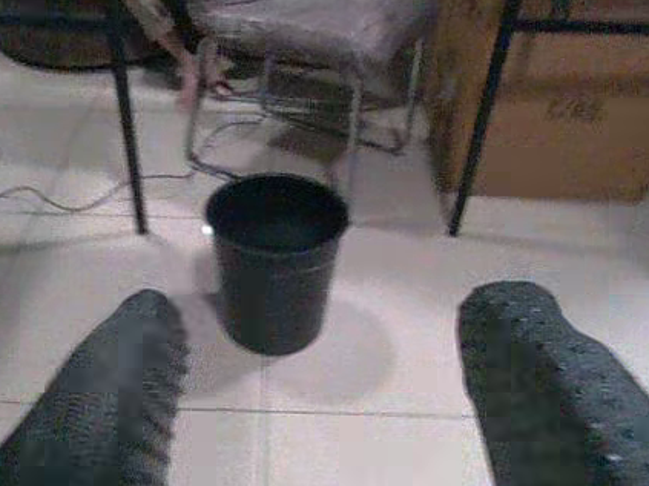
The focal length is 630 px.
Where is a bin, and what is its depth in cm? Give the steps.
Location: (275, 262)
Edges: (215, 248), (331, 278)
Size in pixels = √((331 − 215)² + (278 − 248)²) = 120 px
Actual size ≈ 19.8 cm
Depth = focal length × actual size / size in pixels = 630 × 19.8 / 120 = 104.0 cm
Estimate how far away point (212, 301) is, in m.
1.25
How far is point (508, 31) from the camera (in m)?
1.14
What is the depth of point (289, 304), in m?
1.04
